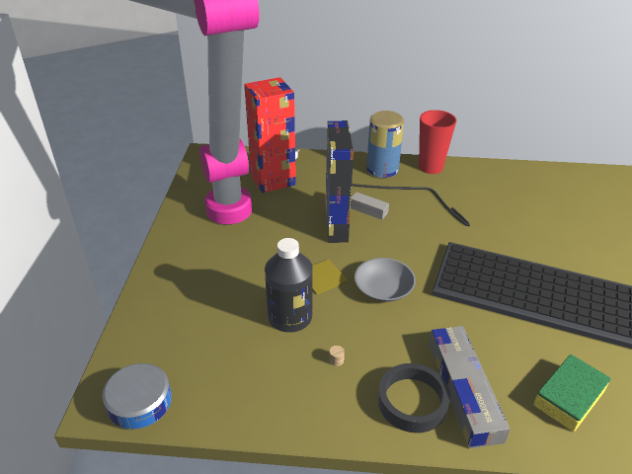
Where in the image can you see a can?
(137, 396)

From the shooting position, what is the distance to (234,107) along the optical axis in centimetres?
93.2

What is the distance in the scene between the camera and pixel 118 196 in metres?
2.494

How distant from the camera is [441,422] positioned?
79.6cm

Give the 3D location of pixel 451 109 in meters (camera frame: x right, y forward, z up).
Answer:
(0.289, 1.292, 0.273)

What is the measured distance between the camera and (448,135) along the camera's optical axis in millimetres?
1183

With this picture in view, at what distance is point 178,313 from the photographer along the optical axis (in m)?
0.942

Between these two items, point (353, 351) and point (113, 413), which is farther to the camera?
point (353, 351)

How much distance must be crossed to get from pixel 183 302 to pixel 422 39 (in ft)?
2.274

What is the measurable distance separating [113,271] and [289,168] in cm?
120.6

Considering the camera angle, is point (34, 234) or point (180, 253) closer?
point (180, 253)

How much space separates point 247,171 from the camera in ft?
3.496

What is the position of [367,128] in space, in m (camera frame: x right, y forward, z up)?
(0.115, 1.339, 0.239)

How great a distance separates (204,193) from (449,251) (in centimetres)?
48.3

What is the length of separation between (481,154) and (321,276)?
0.565 m

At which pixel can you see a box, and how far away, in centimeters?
[468,388], 79.8 centimeters

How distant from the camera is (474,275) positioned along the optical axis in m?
0.989

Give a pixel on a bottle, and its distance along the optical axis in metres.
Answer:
(289, 287), 0.854 metres

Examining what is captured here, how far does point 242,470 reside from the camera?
1.575 metres

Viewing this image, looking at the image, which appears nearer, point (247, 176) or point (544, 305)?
point (544, 305)
